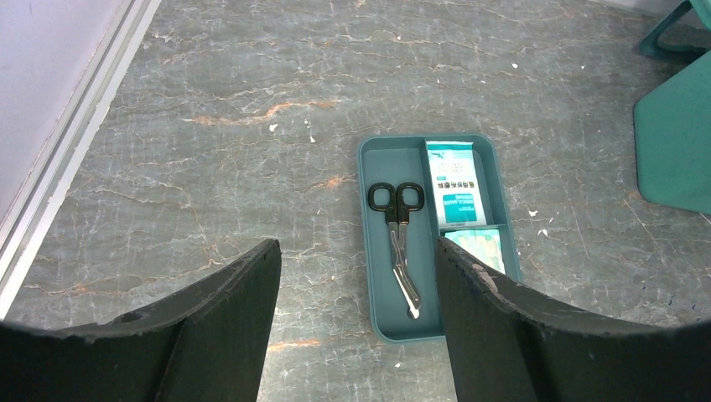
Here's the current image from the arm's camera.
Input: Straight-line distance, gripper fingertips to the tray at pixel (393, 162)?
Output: 27.8 centimeters.
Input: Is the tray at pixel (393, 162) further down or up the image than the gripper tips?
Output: Up.
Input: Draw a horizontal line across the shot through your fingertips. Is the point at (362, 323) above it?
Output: No.
